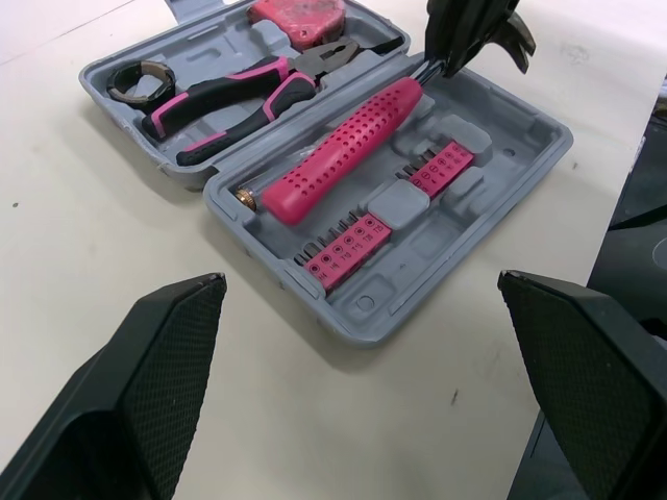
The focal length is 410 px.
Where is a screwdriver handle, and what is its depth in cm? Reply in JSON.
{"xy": [290, 197], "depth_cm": 19.1}
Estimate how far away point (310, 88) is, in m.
0.262
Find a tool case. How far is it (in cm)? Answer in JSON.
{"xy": [513, 143], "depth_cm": 25.4}
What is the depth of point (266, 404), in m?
0.175
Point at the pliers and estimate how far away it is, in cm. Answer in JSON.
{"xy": [283, 78], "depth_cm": 27.0}
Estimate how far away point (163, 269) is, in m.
0.209
